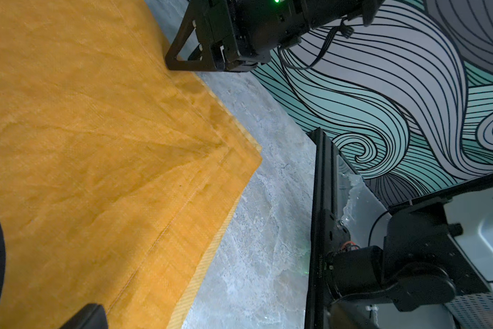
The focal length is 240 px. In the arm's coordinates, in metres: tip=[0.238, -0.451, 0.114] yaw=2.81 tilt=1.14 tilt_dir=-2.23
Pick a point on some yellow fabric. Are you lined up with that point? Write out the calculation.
Yellow fabric: pixel (35, 96)
Going straight down, the gripper lands at: (137, 322)
Gap right in the picture ≈ -0.109 m
Gap up in the picture ≈ 0.141 m
Picture right, in the arm's axes = (cos(yaw), sin(yaw)) = (cos(2.81), sin(2.81)) = (-0.946, 0.326)
Picture up, in the arm's axes = (-sin(yaw), cos(yaw)) = (-0.326, -0.946)
Move = gap right × picture right + gap up × picture up = -0.109 × (-0.946, 0.326) + 0.141 × (-0.326, -0.946) = (0.057, -0.169) m
Goal = tip + move = (0.238, -0.451) + (0.057, -0.169) = (0.295, -0.620) m
Length of the move = √(0.057² + (-0.169)²) = 0.178 m
Lined up (within 0.02 m)? 0.178 ≥ 0.02, so no
